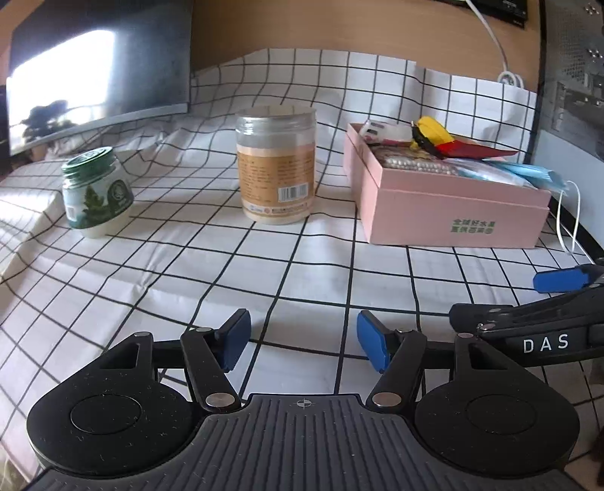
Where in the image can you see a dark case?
(569, 67)

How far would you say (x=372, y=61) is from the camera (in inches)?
15.82

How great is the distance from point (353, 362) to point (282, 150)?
0.174 meters

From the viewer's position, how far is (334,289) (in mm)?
192

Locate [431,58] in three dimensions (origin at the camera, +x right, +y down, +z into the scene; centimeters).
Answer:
(21.2, -33.9, 38.0)

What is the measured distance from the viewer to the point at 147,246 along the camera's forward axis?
0.229 metres

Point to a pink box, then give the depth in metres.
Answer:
[453, 212], 0.225 metres

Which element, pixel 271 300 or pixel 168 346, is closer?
pixel 168 346

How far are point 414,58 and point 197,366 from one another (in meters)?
0.533

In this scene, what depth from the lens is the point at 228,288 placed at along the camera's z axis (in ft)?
0.619

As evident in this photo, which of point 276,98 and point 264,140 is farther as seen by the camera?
point 276,98

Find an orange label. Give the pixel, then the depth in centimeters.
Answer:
[275, 165], 23.7 centimeters

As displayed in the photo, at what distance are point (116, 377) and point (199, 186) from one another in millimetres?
309

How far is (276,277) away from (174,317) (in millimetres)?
76

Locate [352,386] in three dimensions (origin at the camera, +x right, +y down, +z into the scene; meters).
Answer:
(0.022, 0.067, 0.132)

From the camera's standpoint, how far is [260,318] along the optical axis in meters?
0.169

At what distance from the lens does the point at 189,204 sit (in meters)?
0.290

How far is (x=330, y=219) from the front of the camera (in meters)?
0.267

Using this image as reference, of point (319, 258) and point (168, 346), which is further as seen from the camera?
point (319, 258)

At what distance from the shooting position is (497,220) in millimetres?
226

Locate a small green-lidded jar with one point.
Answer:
(96,192)

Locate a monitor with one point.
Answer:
(94,64)
